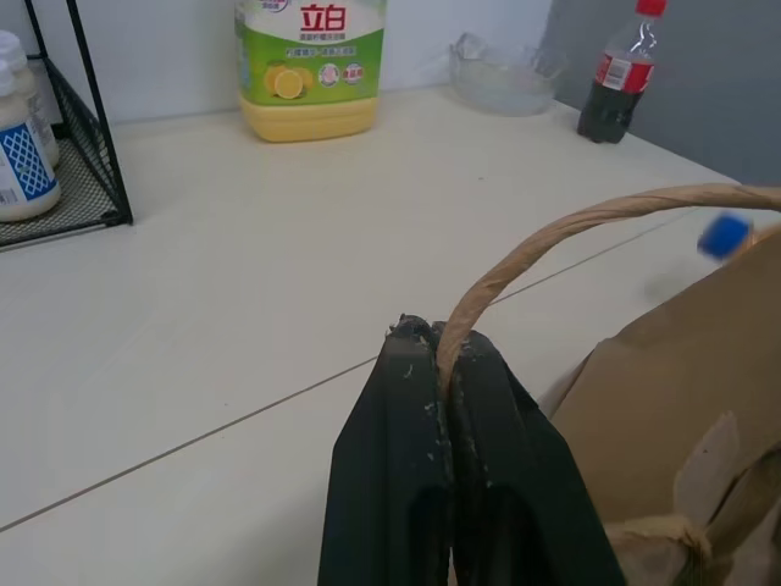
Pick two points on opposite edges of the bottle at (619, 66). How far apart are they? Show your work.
Physical size ~ 5.8 cm
Opposite edges: (601, 59), (649, 79)
Apparent size = sqrt((649 - 601)**2 + (79 - 59)**2) = 52 px
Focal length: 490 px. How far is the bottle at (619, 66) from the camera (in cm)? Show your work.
Distance = focal length * physical size / apparent size = 490 * 5.8 / 52 = 54.7 cm
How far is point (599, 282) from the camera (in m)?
0.369
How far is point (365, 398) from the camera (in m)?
0.074
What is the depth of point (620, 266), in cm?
38.9
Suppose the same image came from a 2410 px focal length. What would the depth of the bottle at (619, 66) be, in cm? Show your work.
Distance = focal length * physical size / apparent size = 2410 * 5.8 / 52 = 268.8 cm
